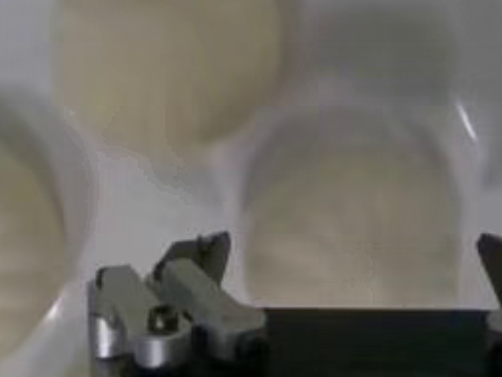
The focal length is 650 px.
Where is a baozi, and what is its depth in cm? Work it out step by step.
Location: (349, 222)
Edge pixels: (248, 226), (457, 226)
Size in the image = 457 - 248 = 209 px
Physical size ≈ 8.3 cm
Distance = focal length × physical size / size in the image = 650 × 8.3 / 209 = 25.8 cm
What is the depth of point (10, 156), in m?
0.23
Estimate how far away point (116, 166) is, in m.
0.24
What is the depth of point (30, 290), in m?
0.21
